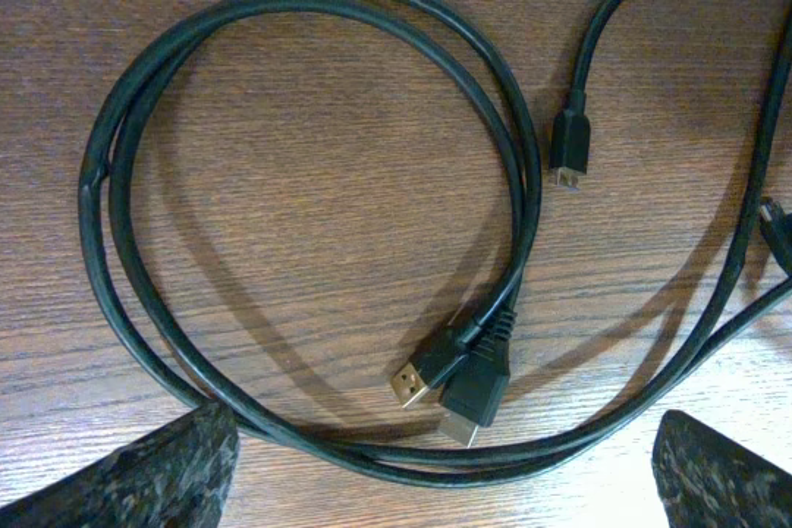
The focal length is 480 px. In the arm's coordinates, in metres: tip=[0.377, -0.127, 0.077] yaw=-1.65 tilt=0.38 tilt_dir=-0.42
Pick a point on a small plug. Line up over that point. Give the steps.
Small plug: pixel (569, 125)
Going straight down, the gripper lands at: (423, 330)
Error right in the picture ~ 0.052 m
Error up in the picture ~ 0.076 m
Picture right, in the arm's axes = (cos(yaw), sin(yaw)) = (cos(-1.65), sin(-1.65)) = (-0.079, -0.997)
Picture up, in the arm's axes = (-sin(yaw), cos(yaw)) = (0.997, -0.079)
Move = error right * picture right + error up * picture up = 0.052 * (-0.079, -0.997) + 0.076 * (0.997, -0.079) = (0.072, -0.058) m
Goal = tip + move = (0.377, -0.127) + (0.072, -0.058) = (0.449, -0.185) m
Distance to move = sqrt(0.072**2 + (-0.058)**2) = 0.092 m
Already lined up (within 0.02 m)? 0.092 >= 0.02, so no
